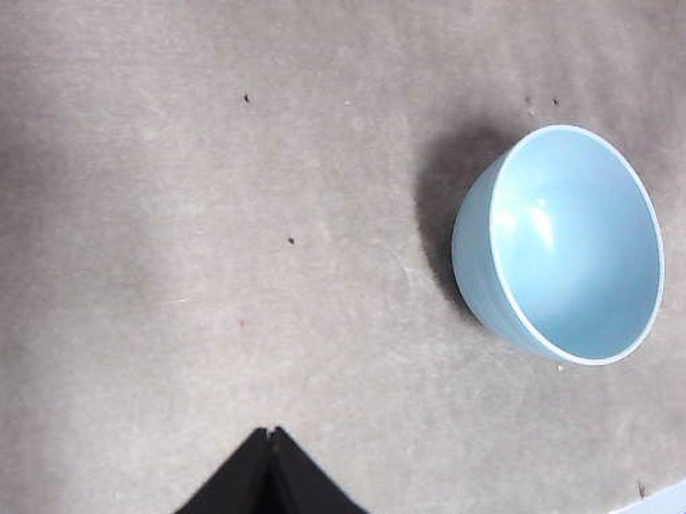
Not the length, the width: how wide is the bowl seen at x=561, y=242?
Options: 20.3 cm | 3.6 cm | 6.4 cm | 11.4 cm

11.4 cm

